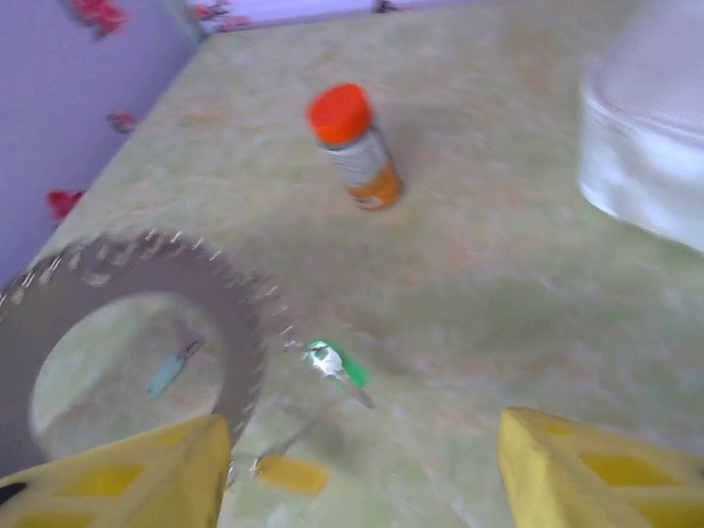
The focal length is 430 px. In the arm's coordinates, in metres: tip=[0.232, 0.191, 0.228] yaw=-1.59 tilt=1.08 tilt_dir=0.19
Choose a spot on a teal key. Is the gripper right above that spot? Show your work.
Teal key: pixel (167, 374)
Spot straight below the gripper: (490, 511)
Offset right in the image: about -0.274 m
Offset up in the image: about 0.124 m
Image right, in the arm's axes = (cos(yaw), sin(yaw)) = (cos(-1.59), sin(-1.59)) = (-0.019, -1.000)
Image up, in the arm's axes = (-sin(yaw), cos(yaw)) = (1.000, -0.019)
Move = offset right * image right + offset up * image up = -0.274 * (-0.019, -1.000) + 0.124 * (1.000, -0.019) = (0.129, 0.272) m
Target = tip + move = (0.232, 0.191) + (0.129, 0.272) = (0.361, 0.463) m
Length of the move = sqrt(0.129^2 + 0.272^2) = 0.301 m
Lined up (within 0.02 m)? 0.301 >= 0.02, so no
